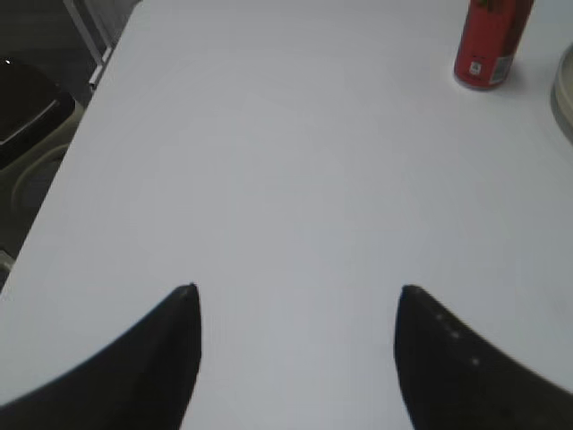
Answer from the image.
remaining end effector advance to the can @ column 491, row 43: 14 in
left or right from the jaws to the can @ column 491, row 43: right
